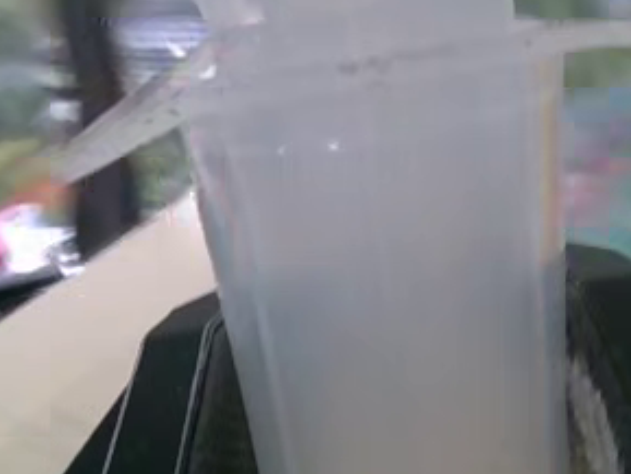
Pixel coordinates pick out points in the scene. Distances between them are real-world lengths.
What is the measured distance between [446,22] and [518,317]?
1.03 inches

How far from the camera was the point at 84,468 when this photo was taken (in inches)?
2.63

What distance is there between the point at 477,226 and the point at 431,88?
0.48 inches

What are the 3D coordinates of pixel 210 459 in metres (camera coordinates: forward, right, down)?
(0.070, -0.009, 0.018)

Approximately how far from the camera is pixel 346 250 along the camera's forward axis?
73mm

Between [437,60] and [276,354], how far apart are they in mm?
29

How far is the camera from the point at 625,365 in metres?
0.069

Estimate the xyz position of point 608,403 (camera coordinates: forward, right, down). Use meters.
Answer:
(0.070, 0.024, 0.014)

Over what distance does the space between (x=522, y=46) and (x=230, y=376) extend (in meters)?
0.040

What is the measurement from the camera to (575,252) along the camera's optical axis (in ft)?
0.276

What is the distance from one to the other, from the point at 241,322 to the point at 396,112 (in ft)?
0.079

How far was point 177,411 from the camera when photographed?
72 mm

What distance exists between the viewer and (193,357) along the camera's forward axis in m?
0.079

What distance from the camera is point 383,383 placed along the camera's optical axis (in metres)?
0.076

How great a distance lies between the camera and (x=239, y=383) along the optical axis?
8.4 centimetres

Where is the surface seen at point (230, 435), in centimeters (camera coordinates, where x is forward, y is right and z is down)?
(7.8, -0.8, 1.8)

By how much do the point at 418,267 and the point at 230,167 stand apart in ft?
0.060

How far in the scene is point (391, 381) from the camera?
7.6cm
